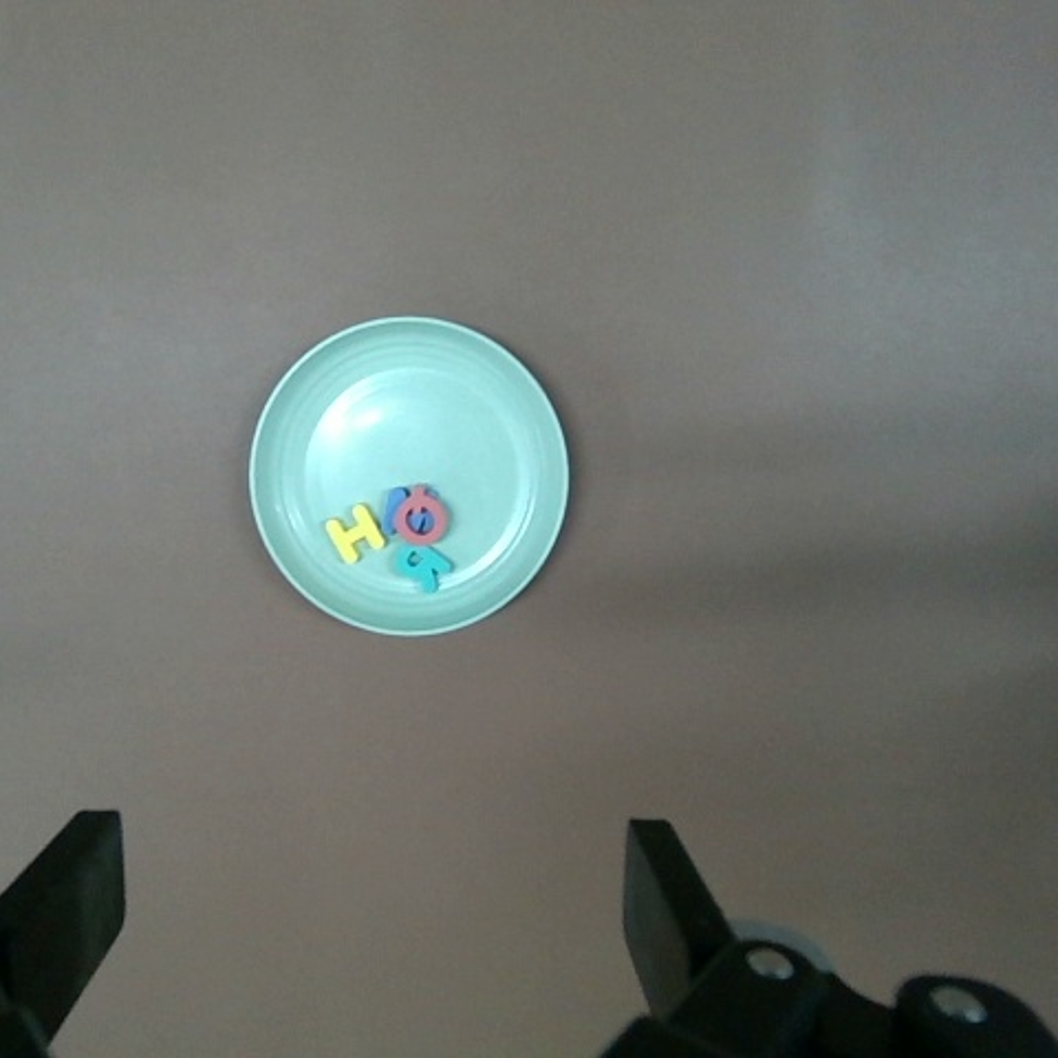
- Give the depth of the mint green plate relative to the camera. (in mm) A rough figure will do.
- The image puts the mint green plate at a depth of 549 mm.
- To pick up the mint green plate, how wide is it across? (in mm) A rough figure will do.
- The mint green plate measures 200 mm across.
